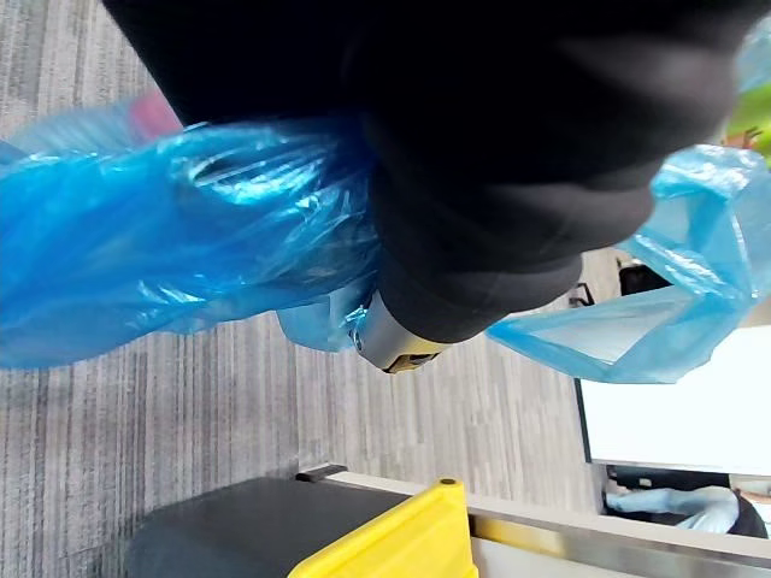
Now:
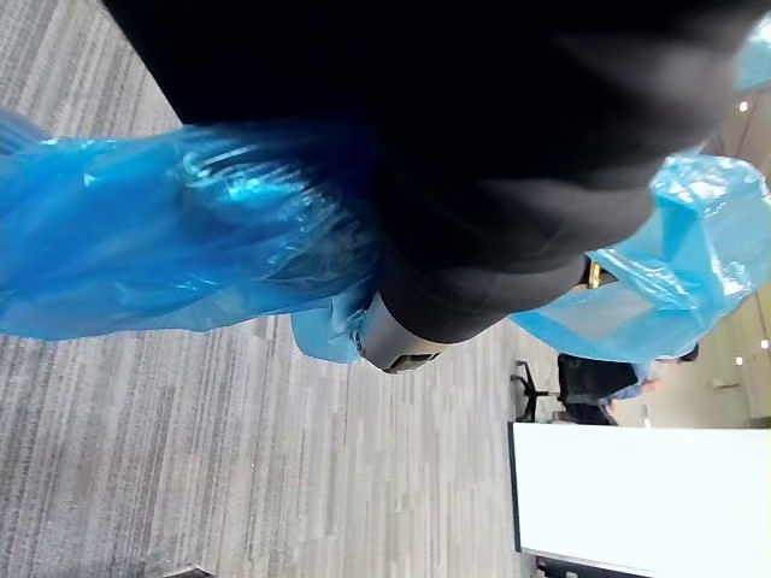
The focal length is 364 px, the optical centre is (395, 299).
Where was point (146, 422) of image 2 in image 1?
[282, 357]
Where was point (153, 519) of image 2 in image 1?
[300, 426]
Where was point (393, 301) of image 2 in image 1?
on the gripper
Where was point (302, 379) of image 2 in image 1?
hidden
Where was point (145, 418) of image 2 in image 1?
[281, 354]
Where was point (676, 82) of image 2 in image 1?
on the gripper
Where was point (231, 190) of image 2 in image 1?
moved
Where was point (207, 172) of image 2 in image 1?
moved
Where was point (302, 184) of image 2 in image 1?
moved
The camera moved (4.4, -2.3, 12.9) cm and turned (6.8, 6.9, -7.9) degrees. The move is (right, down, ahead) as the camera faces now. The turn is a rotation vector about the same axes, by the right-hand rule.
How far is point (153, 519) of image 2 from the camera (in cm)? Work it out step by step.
Match in image 1: (300, 426)
Lens distortion: small
Corrected for the turn = (300, 426) rotated by (-6.8, -6.9, 7.9) degrees = (224, 465)
Shift in x = 224 - 153 = 71 px
Pixels from centre = 224 - 395 = -171 px
Depth = (focal length × move right - pixels from centre × move ahead) / shift = (364 × 4.4 - (-171) × 12.9) / 71 = (1601.6 - (-2205.9)) / 71 = 3807.5 / 71 = 53.6 cm
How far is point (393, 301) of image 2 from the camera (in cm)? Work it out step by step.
Match in image 1: it moves with the camera, so can't triangulate
Depth ≈ 9.4 cm
